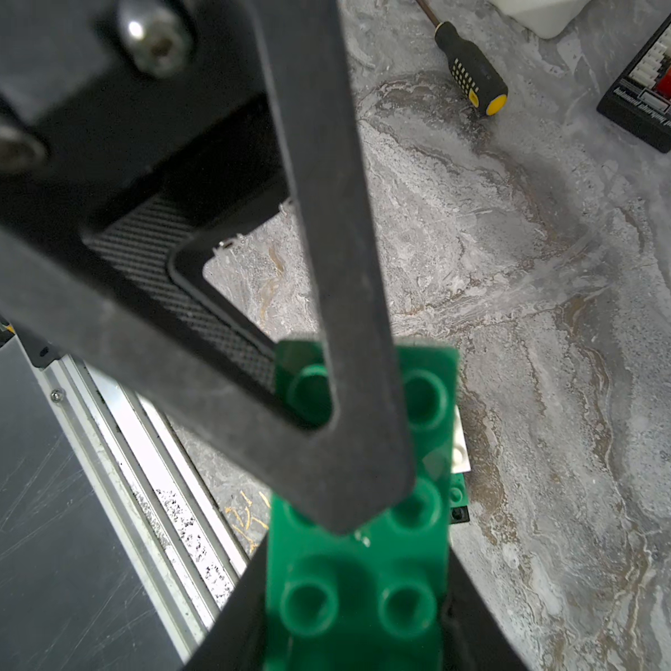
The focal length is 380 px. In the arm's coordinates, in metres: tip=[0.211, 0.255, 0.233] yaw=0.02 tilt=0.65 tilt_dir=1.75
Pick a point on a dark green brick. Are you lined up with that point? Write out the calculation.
Dark green brick: at (362, 604)
Going straight down, the gripper lands at: (358, 542)
Offset right in the picture ~ 0.004 m
Offset up in the picture ~ 0.000 m
Picture right, in the arm's axes = (cos(yaw), sin(yaw)) = (cos(0.02), sin(0.02)) = (1.000, 0.020)
Picture up, in the arm's axes = (-sin(yaw), cos(yaw)) = (-0.020, 1.000)
Move = offset right * picture right + offset up * picture up = 0.004 * (1.000, 0.020) + 0.000 * (-0.020, 1.000) = (0.004, 0.000) m
Goal = tip + move = (0.211, 0.255) + (0.004, 0.000) = (0.215, 0.255) m
Distance to move = sqrt(0.004**2 + 0.000**2) = 0.004 m
Lined up (within 0.02 m)? 0.004 < 0.02, so yes
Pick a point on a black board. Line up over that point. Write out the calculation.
Black board: at (650, 110)
Going straight down, the gripper lands at: (358, 542)
Offset right in the picture ~ 0.210 m
Offset up in the picture ~ 0.247 m
Picture right, in the arm's axes = (cos(yaw), sin(yaw)) = (cos(0.02), sin(0.02)) = (1.000, 0.020)
Picture up, in the arm's axes = (-sin(yaw), cos(yaw)) = (-0.020, 1.000)
Move = offset right * picture right + offset up * picture up = 0.210 * (1.000, 0.020) + 0.247 * (-0.020, 1.000) = (0.205, 0.251) m
Goal = tip + move = (0.211, 0.255) + (0.205, 0.251) = (0.416, 0.506) m
Distance to move = sqrt(0.205**2 + 0.251**2) = 0.324 m
Lined up before moving (within 0.02 m)? 0.324 >= 0.02, so no
